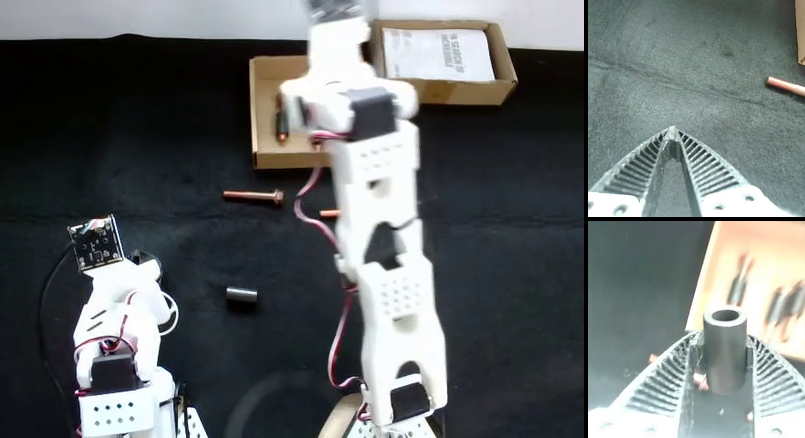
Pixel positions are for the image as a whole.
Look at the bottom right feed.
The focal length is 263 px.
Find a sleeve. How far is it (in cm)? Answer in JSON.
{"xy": [725, 360], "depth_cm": 11.7}
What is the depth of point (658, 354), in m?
0.321
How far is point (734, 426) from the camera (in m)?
0.288
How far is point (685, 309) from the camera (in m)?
0.339
